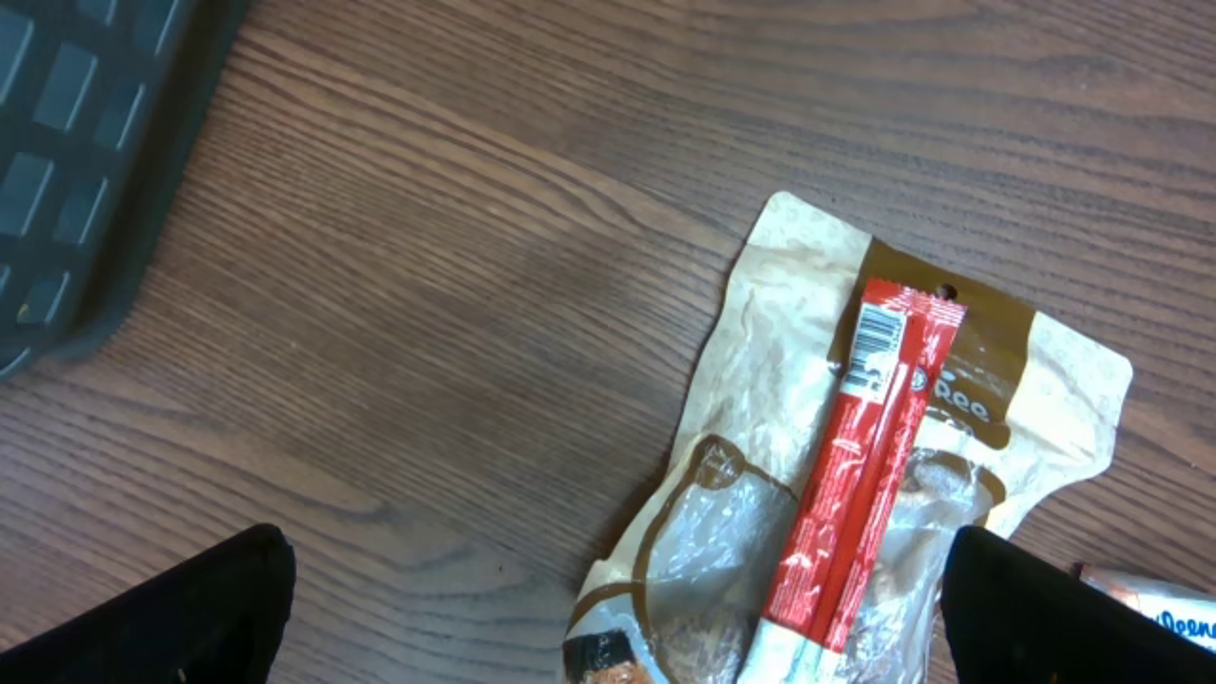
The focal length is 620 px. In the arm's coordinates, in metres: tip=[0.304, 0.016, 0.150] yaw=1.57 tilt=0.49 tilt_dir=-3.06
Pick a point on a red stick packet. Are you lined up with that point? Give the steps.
Red stick packet: at (909, 322)
Where the gripper would land: (624, 439)
Offset right in the image ≈ 0.099 m
Offset up in the image ≈ 0.047 m
Image right, in the arm's axes = (cos(yaw), sin(yaw)) = (cos(1.57), sin(1.57)) = (0.001, 1.000)
Image up, in the arm's axes = (-sin(yaw), cos(yaw)) = (-1.000, 0.001)
Move = offset right × image right + offset up × image up = 0.099 × (0.001, 1.000) + 0.047 × (-1.000, 0.001) = (-0.047, 0.099) m
New position = tip + move = (0.304, 0.016) + (-0.047, 0.099) = (0.257, 0.115) m
Distance to move = √((-0.047)² + 0.099²) = 0.110 m
Lined up (within 0.02 m)? 0.110 ≥ 0.02, so no
